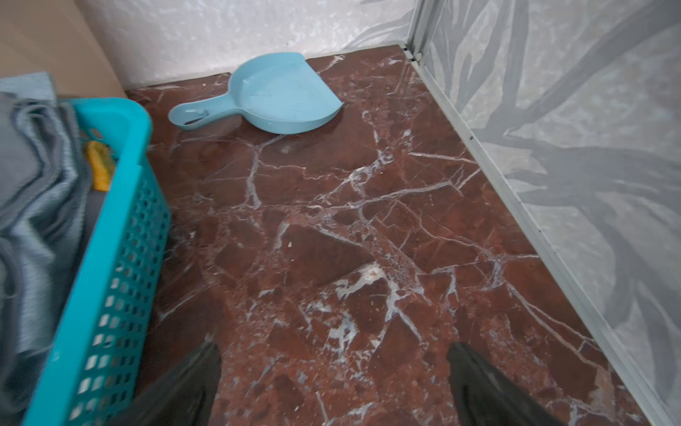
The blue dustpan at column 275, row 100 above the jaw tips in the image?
yes
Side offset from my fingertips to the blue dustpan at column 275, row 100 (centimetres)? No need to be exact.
left: 8 cm
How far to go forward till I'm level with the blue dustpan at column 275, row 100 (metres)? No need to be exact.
~0.30 m
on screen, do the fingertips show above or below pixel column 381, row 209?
below
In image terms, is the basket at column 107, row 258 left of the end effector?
yes
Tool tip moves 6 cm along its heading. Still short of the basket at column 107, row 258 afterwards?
no
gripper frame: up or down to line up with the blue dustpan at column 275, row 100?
up
